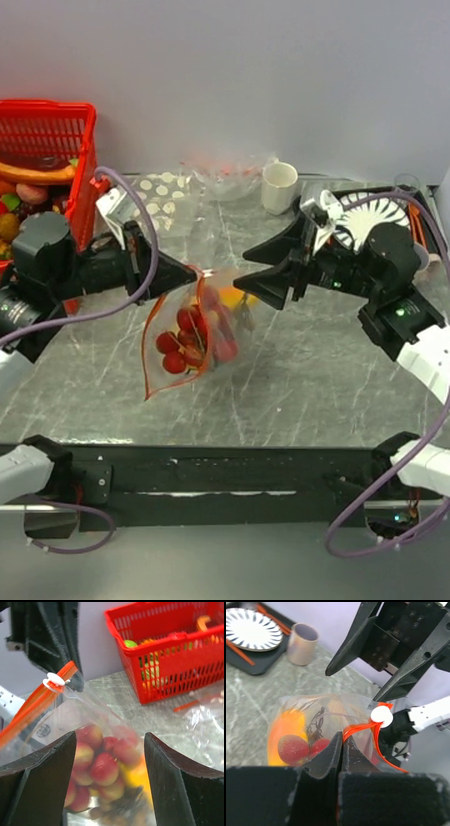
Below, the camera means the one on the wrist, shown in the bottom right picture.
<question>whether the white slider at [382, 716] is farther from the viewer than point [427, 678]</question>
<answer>no</answer>
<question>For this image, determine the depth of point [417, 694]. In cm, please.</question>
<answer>About 82.1 centimetres from the camera.</answer>
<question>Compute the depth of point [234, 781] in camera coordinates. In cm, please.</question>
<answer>About 3.4 centimetres from the camera.</answer>
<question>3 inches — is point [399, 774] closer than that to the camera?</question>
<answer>yes</answer>
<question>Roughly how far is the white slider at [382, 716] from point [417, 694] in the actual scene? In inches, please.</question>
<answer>They're about 30.1 inches apart.</answer>
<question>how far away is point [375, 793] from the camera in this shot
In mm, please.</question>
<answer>Looks like 31 millimetres.</answer>
